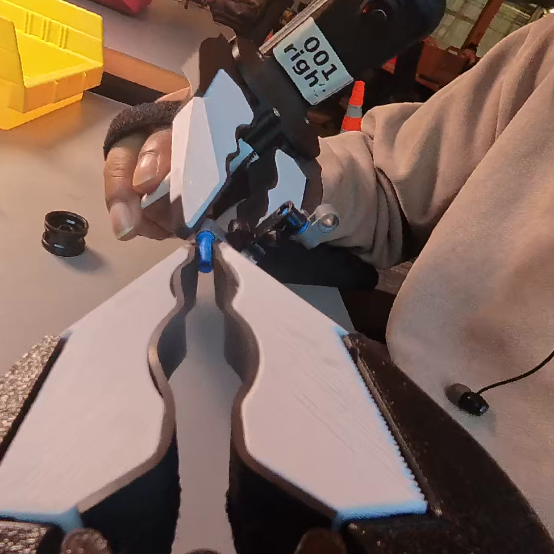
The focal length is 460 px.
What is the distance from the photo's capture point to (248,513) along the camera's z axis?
0.246 ft

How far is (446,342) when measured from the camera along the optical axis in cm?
30.1

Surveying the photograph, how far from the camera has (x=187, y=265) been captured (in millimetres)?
121

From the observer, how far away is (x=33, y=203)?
0.35m

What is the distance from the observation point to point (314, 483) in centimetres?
6.8

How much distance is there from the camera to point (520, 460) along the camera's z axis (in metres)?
0.24

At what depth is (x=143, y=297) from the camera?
105mm

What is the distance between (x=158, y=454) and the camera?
0.07 meters

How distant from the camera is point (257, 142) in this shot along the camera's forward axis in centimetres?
24.1
